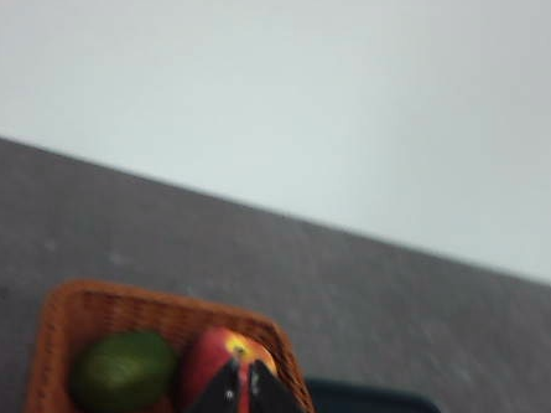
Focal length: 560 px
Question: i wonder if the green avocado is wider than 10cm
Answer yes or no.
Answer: No.

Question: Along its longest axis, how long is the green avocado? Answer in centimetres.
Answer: 7.6

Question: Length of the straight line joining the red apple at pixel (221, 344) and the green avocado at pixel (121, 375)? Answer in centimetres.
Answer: 7.3

